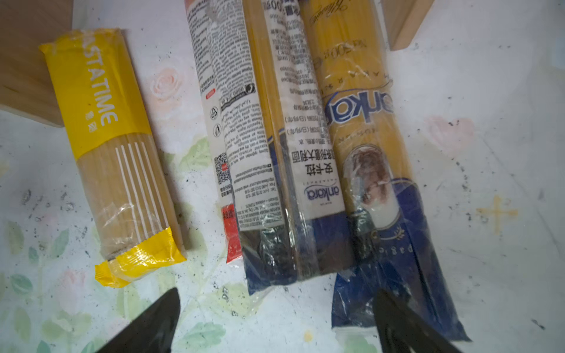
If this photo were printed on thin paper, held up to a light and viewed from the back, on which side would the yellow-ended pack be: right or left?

Right.

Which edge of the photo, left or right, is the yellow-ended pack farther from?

Right.

